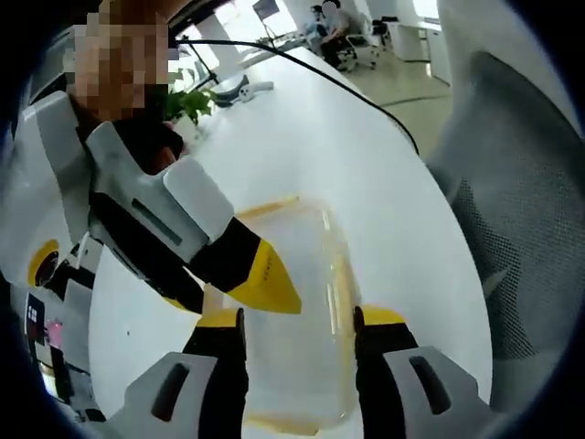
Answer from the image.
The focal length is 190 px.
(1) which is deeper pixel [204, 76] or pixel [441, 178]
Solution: pixel [204, 76]
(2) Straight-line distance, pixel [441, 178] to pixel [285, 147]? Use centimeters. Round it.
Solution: 26
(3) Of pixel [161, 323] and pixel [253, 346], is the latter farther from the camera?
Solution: No.
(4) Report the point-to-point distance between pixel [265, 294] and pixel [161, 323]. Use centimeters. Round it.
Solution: 31
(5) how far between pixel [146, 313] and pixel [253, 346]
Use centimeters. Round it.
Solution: 26
